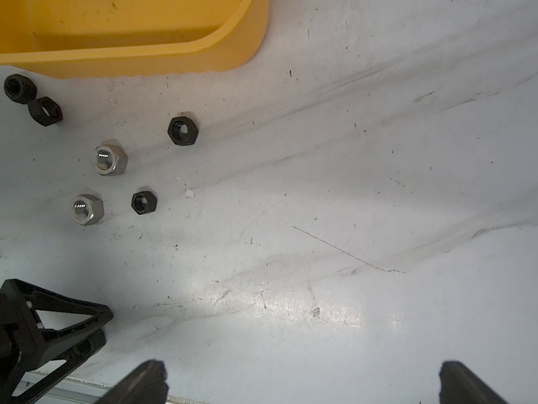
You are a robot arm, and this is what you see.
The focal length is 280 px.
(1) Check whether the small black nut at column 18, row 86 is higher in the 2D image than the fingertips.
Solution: yes
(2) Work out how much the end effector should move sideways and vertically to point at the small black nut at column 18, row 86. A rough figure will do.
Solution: 266 millimetres left, then 70 millimetres up
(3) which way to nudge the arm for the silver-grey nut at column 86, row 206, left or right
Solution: left
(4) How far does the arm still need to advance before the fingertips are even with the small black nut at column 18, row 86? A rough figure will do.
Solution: approximately 220 millimetres
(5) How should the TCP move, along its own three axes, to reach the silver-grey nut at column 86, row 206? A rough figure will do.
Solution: 203 millimetres left, then 23 millimetres down, then 174 millimetres forward
